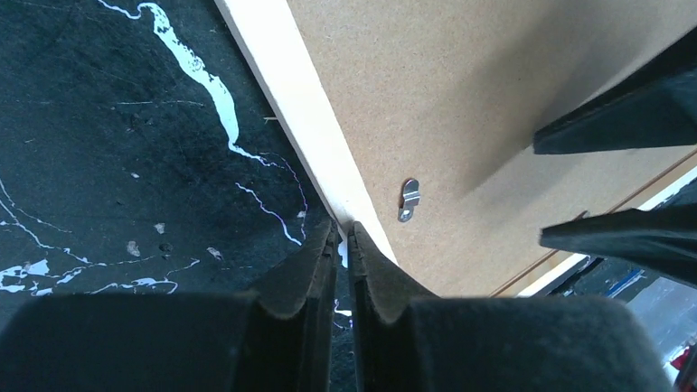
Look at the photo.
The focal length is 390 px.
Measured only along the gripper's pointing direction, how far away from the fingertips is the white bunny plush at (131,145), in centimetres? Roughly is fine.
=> Not found.
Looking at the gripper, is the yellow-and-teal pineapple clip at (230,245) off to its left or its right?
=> No yellow-and-teal pineapple clip visible.
Is the small metal clip at (409,200) positioned to the left or right of the gripper in this frame?
=> Right.
